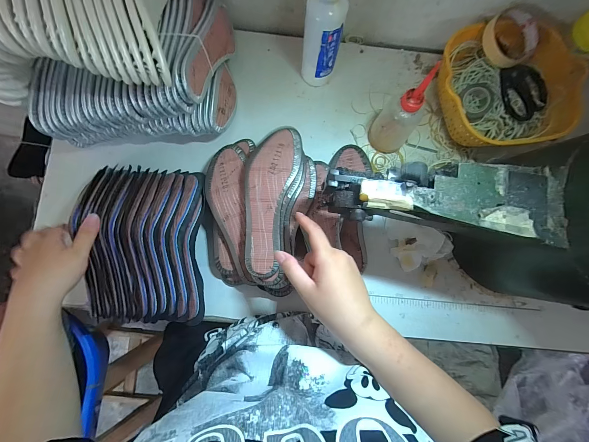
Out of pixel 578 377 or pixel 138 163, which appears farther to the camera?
pixel 578 377

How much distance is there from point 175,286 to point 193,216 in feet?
0.36

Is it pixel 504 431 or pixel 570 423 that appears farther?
pixel 570 423

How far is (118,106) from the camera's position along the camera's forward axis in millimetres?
336

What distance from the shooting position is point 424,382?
27.8 centimetres

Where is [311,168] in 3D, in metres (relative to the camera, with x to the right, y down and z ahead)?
(0.027, -0.084, 0.414)

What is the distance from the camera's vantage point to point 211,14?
14.30 inches

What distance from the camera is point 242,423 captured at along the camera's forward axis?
0.21m

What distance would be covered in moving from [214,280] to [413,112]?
399mm

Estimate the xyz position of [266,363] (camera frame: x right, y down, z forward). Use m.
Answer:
(-0.033, 0.166, 0.305)

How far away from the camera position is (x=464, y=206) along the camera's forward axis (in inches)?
10.88

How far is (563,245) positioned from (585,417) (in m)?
1.39

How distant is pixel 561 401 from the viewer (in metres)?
1.05

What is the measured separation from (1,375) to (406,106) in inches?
22.69

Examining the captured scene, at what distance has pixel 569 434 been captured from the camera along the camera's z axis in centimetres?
101.7

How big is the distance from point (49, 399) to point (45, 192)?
12.61 inches

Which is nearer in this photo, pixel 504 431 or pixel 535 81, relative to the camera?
pixel 504 431

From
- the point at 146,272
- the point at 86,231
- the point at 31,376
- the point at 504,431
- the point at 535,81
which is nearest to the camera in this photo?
the point at 504,431

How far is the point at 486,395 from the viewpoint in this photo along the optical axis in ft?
3.61

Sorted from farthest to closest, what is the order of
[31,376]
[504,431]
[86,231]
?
[86,231]
[31,376]
[504,431]

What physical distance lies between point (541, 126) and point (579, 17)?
0.16m

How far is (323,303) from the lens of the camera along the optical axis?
28.3cm

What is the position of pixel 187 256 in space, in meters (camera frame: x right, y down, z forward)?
(-0.164, 0.055, 0.399)
